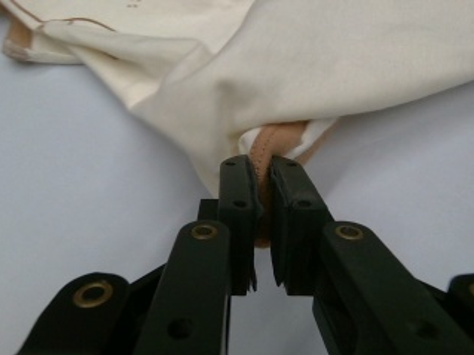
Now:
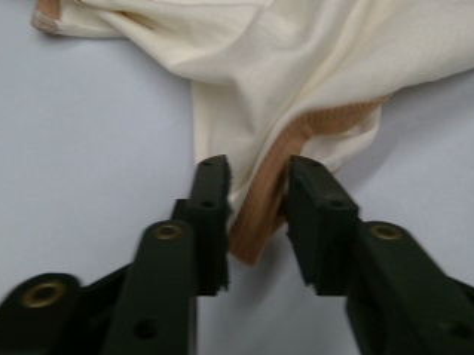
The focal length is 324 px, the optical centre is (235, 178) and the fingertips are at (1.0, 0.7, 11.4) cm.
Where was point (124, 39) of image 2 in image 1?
[86, 66]
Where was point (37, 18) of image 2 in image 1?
[8, 47]
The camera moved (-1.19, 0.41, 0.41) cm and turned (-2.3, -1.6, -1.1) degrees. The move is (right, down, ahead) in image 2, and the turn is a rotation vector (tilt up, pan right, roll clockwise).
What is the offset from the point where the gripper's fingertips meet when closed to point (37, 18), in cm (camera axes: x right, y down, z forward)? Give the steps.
In image 1: (8, 47)
Lens distortion: small
Corrected for the turn = (8, 47) rotated by (2.3, 1.6, 1.1) degrees = (20, 30)
Parallax in x = 20 − 37 = -17 px
Pixels from centre = 20 − 235 = -215 px
Depth = (focal length × move right − pixels from centre × move ahead) ÷ parallax = (324 × (-1.19) − (-215) × 0.41) ÷ (-17) = (-385.56 − (-88.15)) ÷ (-17) = -297.41 ÷ (-17) = 17.5 cm
Right of the camera ≈ -10.8 cm
Down from the camera ≈ -8.8 cm
From the fingertips = (right, down, depth) − fingertips = (-10.8, -8.8, 17.5) − (1.0, 0.7, 11.4) = (-11.8, -9.5, 6.1) cm
Would the fingertips close on that exact spot? no
